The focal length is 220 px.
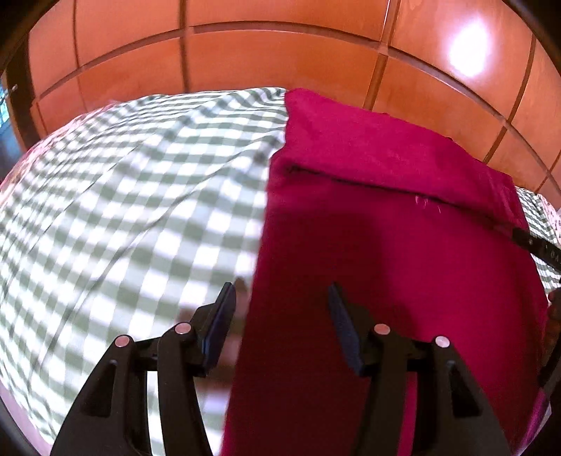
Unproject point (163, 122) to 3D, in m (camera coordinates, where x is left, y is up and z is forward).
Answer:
(0.159, 0.155, 0.238)

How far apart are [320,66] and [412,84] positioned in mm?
193

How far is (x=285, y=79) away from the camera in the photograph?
35.3 centimetres

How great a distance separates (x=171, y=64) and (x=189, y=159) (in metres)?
0.360

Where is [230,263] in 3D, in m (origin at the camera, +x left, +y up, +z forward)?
(0.031, -0.018, 0.137)

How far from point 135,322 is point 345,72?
48.0 cm

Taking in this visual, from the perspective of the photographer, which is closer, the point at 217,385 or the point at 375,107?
the point at 217,385

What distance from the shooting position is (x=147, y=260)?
4.89 inches

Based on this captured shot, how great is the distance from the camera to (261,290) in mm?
127

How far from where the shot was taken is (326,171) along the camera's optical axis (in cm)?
17.5

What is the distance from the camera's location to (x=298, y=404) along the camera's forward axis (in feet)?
0.290

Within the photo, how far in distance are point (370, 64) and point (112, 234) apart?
47.9 centimetres

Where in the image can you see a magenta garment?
(385, 228)

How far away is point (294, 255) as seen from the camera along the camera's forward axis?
140mm

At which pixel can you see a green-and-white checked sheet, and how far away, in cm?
[122,196], 16.3 cm

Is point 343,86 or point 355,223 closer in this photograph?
point 355,223

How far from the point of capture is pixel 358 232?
151 millimetres

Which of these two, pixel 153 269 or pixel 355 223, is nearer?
pixel 153 269

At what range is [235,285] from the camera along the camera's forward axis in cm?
12.9
